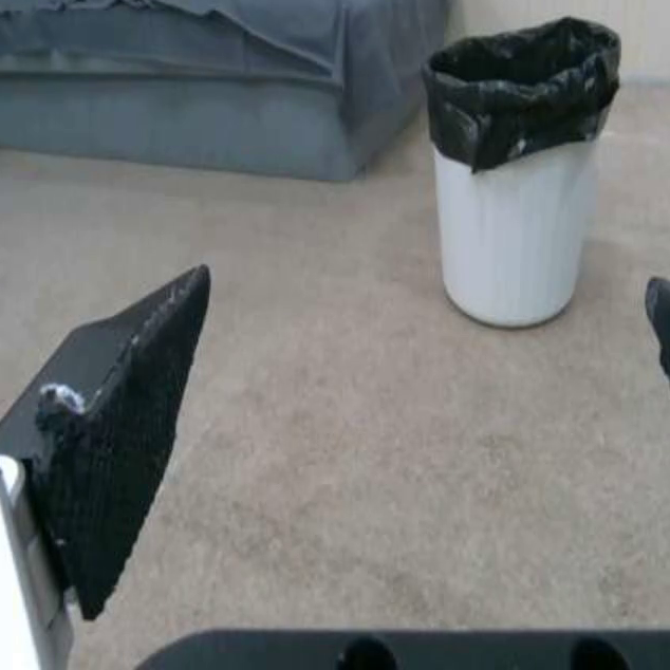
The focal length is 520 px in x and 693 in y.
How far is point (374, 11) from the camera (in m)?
1.00
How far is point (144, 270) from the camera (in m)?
0.91
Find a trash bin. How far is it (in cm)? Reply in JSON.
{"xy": [521, 100], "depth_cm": 57.0}
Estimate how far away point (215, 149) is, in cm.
121.2
